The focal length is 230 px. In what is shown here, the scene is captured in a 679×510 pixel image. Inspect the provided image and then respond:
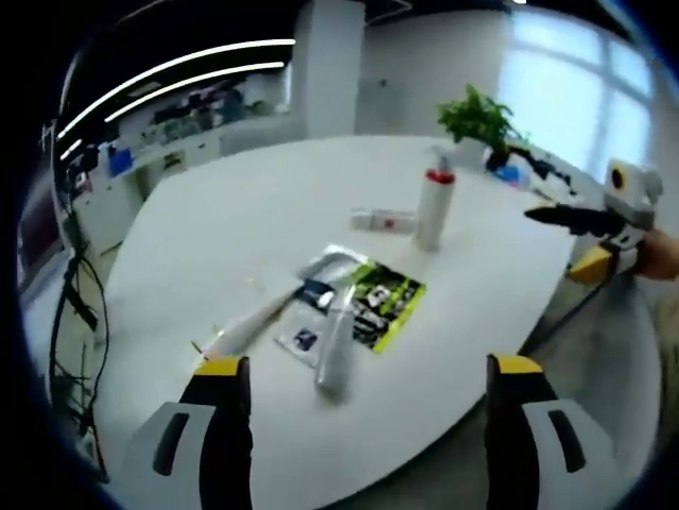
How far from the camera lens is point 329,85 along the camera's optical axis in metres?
2.079

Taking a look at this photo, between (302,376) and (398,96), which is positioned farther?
(398,96)

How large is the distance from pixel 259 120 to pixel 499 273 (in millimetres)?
1271

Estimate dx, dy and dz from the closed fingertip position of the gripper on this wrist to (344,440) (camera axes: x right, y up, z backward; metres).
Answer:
(-0.012, -0.108, -0.029)

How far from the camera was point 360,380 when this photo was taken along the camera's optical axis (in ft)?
0.659

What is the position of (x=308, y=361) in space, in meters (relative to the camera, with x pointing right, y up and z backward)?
(-0.054, -0.103, -0.212)

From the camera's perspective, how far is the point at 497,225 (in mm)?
455

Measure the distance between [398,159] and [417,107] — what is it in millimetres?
2194

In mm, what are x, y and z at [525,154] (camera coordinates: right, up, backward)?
(863, 559, -845)

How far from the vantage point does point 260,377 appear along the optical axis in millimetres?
191

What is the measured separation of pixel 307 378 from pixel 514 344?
25.4cm

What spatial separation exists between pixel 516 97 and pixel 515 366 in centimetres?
244.4

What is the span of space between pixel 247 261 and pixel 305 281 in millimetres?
107

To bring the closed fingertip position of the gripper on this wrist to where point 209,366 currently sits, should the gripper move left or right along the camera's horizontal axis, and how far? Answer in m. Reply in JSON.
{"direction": "left", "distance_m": 0.068}

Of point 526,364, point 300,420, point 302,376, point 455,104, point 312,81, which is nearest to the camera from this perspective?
point 526,364

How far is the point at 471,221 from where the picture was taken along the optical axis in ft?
1.500

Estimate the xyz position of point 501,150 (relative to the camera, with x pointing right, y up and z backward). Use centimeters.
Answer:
(62.9, 49.7, -77.5)

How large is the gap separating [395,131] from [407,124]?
0.246 metres

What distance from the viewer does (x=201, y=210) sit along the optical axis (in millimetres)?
441

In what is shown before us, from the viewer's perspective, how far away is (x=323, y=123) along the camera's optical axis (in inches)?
95.00

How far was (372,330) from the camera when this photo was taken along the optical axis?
24.4 cm

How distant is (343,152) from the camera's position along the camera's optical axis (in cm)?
81.2

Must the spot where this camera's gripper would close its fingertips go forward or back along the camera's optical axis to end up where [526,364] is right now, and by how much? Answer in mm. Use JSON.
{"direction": "back", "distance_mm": 48}

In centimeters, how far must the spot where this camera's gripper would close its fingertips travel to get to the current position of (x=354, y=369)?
10.4

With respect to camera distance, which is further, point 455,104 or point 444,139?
point 444,139

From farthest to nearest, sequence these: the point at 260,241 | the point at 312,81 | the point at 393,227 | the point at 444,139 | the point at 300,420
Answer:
1. the point at 312,81
2. the point at 444,139
3. the point at 393,227
4. the point at 260,241
5. the point at 300,420

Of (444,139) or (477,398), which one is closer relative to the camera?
(477,398)
